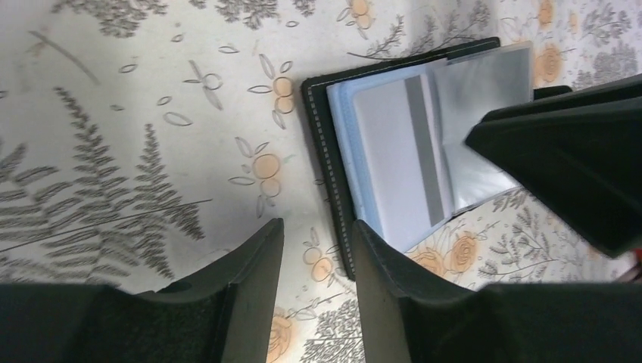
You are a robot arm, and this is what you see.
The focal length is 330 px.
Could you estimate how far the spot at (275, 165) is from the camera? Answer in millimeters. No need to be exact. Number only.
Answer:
148
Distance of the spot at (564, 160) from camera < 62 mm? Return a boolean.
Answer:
False
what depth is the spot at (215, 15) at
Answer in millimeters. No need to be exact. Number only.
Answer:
129
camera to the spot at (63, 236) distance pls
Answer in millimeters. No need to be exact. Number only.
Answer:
111
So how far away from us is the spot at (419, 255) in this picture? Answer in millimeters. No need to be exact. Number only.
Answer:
202
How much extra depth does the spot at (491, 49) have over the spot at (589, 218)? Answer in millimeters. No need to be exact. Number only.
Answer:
54
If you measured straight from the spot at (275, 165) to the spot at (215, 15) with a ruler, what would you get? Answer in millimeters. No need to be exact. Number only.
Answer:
66
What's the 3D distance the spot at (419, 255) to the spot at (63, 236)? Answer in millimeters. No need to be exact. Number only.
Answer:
177
